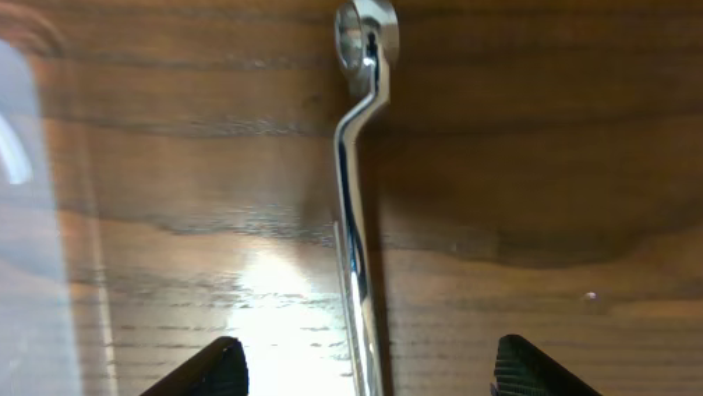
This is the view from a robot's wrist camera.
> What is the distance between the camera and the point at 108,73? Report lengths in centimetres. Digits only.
12
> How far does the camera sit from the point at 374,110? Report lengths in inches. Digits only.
4
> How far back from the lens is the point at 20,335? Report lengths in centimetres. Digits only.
13
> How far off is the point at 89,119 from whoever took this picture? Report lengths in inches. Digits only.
5
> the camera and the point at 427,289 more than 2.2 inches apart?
yes
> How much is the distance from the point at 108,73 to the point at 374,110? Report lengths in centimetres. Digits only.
7
